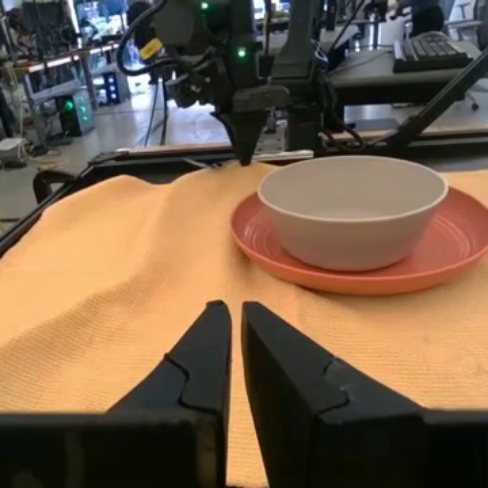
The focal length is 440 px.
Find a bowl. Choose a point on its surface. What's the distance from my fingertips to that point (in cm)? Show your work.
Where the fingertips would meet: at (238, 324), depth ≈ 11.0 cm
Bowl: at (351, 204), depth ≈ 49.1 cm
Ahead = object depth - fingertip depth = 49.1 - 11.0 = 38.1 cm
Right of the fingertips ≈ 16.3 cm
Down from the fingertips ≈ -6.8 cm
Straight-line distance = sqrt(ahead^2 + right^2 + down^2) = sqrt(38.1^2 + 16.3^2 + (-6.8)^2) = 42.0 cm
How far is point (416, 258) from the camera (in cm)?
39.2
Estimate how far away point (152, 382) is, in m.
0.066
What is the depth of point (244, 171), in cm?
61.4
